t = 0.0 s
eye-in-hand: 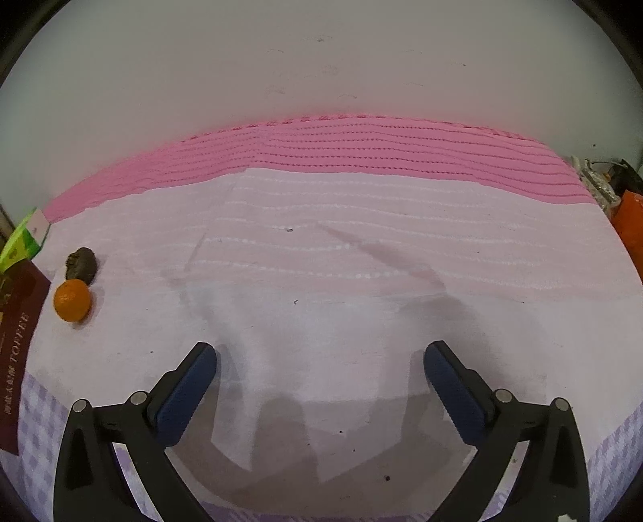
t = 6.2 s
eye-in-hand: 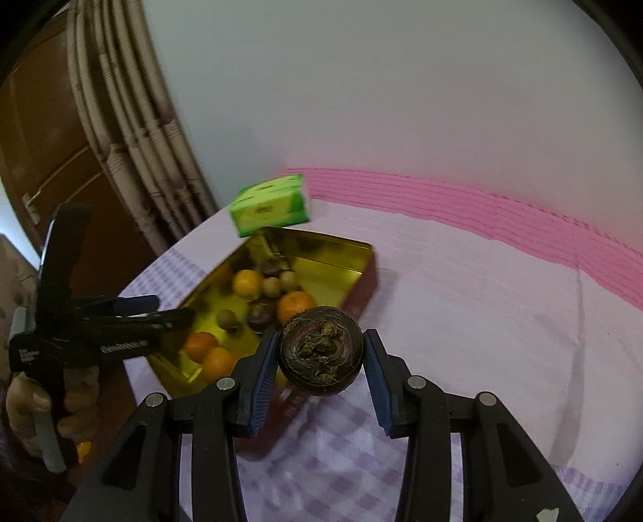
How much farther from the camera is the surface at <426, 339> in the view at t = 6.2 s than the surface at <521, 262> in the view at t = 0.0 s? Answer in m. 0.072 metres
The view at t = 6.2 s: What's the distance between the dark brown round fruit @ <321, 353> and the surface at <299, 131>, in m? 0.633 metres
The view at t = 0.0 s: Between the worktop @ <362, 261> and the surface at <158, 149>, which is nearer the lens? the worktop @ <362, 261>
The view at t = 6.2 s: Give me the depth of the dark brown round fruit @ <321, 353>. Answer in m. 0.098 metres
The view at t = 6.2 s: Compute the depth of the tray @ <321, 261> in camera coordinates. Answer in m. 0.328 metres
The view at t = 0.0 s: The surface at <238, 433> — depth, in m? 0.096 metres
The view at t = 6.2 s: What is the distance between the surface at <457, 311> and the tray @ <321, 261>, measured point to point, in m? 0.181 metres
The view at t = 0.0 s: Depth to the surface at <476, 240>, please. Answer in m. 0.161 metres
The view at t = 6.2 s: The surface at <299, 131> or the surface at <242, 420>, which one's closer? the surface at <242, 420>
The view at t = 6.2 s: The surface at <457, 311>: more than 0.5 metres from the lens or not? no
